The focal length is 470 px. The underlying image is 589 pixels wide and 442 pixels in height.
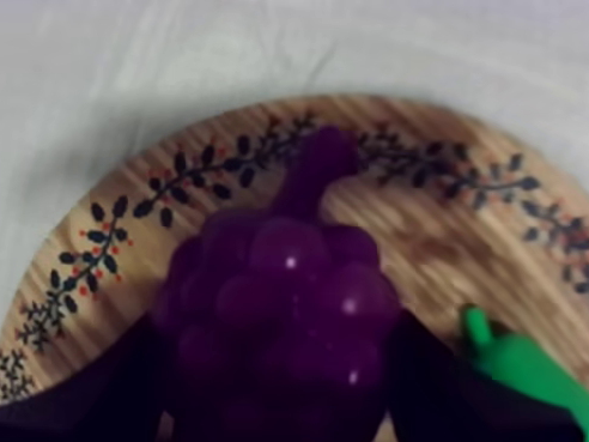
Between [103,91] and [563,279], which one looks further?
[103,91]

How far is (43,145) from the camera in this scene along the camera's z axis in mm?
189

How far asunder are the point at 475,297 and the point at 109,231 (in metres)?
0.146

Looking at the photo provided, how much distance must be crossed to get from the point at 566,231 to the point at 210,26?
176 mm

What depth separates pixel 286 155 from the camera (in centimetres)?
17.4

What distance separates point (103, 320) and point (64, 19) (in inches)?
5.83

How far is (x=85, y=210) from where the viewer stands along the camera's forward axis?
0.575ft

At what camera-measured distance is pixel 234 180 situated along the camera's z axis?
0.174 metres

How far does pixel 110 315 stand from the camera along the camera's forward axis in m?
0.172

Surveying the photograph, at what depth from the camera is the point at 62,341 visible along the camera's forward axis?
6.74 inches

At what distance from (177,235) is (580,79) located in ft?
0.640

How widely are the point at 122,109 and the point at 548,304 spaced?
0.197 m

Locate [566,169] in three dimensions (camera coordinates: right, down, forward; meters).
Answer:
(0.121, -0.023, 0.180)

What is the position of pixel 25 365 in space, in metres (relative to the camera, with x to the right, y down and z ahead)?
(-0.117, 0.063, 0.170)

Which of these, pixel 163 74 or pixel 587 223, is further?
pixel 163 74

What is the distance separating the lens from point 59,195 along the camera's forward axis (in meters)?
0.186

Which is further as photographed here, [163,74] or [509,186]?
[163,74]

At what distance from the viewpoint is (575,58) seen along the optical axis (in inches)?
7.31

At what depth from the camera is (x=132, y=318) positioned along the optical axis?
17.2 centimetres

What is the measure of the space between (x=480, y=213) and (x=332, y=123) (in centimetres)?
6.7

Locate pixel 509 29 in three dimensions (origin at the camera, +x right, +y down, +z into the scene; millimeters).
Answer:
(101, -90, 188)
